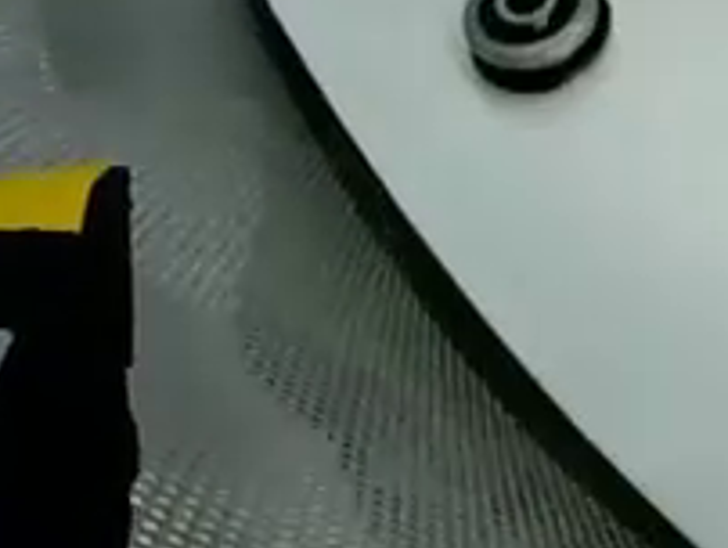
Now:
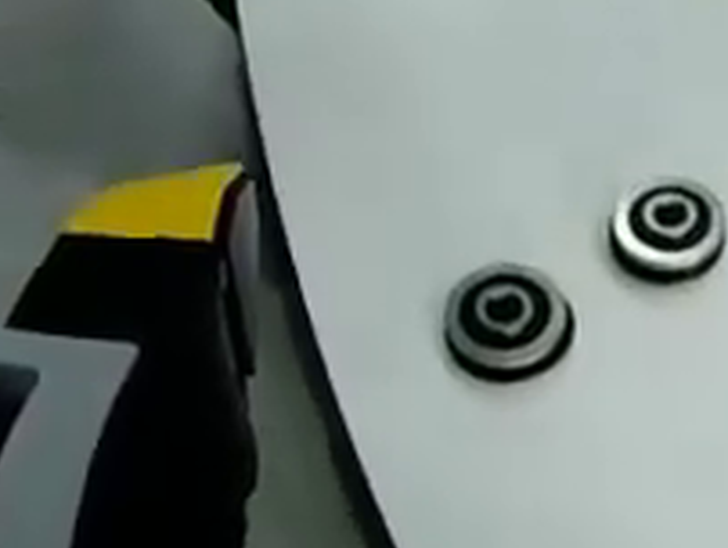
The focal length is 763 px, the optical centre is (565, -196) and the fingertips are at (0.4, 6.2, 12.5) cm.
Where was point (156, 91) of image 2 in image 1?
out of view
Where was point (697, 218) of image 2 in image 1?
out of view
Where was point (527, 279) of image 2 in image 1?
out of view
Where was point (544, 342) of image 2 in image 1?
[577, 27]
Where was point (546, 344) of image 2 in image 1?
[579, 29]
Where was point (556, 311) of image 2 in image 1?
out of view
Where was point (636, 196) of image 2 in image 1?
out of view
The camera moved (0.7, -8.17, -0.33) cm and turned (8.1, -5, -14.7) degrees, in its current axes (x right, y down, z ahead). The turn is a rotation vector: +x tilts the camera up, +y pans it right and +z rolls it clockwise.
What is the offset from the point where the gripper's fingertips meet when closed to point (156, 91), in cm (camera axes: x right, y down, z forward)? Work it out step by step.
Match in image 1: out of view, so can't triangulate
Depth by eye ≈ 28.9 cm
Right of the camera ≈ -18.3 cm
Down from the camera ≈ 12.9 cm
Offset = (right, down, depth) - fingertips = (-18.3, 12.9, 28.9) - (0.4, 6.2, 12.5) = (-18.7, 6.7, 16.4) cm
Would closing now pinch that exact spot? no
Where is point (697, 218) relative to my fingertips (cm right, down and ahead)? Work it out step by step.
Match in image 1: out of view, so can't triangulate
Depth by eye ≈ 24.6 cm
Right of the camera ≈ 4.8 cm
Down from the camera ≈ 15.1 cm
Offset = (right, down, depth) - fingertips = (4.8, 15.1, 24.6) - (0.4, 6.2, 12.5) = (4.4, 8.9, 12.1) cm
Would closing now pinch that exact spot? no
